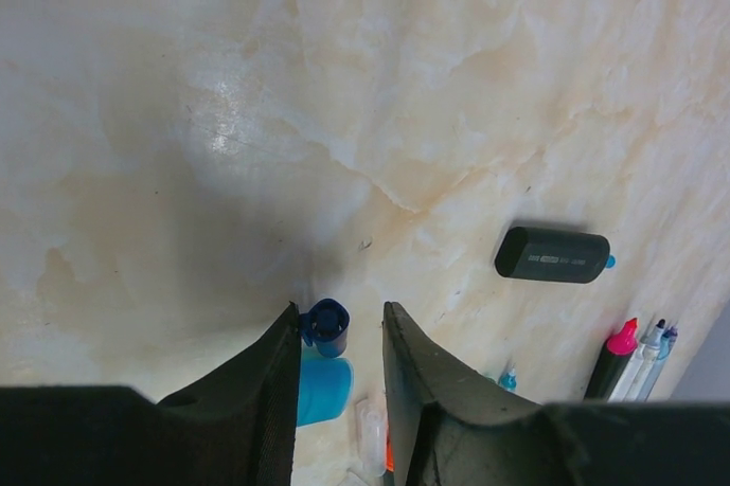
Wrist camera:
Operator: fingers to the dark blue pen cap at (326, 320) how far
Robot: I estimate 7 millimeters.
